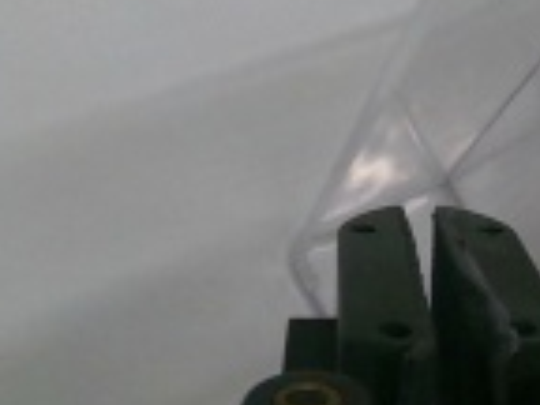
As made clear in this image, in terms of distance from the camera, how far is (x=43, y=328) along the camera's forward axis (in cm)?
15.8

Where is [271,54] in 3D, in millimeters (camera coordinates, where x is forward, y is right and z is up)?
(192, 1, 34)

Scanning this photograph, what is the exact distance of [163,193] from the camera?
0.570 ft

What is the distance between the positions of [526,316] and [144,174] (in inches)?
4.17

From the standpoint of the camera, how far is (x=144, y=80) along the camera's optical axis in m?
0.183

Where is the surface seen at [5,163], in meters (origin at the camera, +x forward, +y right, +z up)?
(0.170, -0.052, 0.007)

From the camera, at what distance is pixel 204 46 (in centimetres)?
19.0

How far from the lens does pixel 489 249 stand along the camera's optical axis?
100 millimetres

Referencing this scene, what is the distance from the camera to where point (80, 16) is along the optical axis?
0.187 meters

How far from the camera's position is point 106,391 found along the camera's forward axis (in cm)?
15.5

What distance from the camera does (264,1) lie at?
198 mm

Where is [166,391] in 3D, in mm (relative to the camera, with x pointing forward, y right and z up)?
(157, -19, -36)

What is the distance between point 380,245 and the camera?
0.107m
